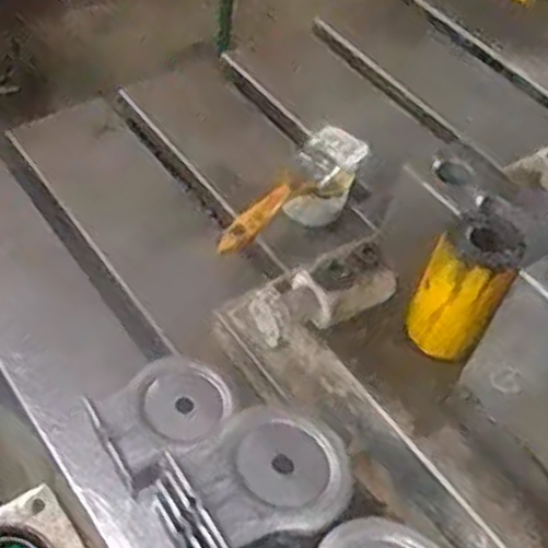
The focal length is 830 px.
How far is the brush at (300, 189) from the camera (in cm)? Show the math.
Edges: (338, 127), (222, 254)
True span across the line of sight ≈ 17.0 cm
Apparent span = √((338 - 222)² + (254 - 127)²) = 172 px
Distance from the camera = focal length × true span / apparent span = 830 × 17.0 / 172 = 82.0 cm
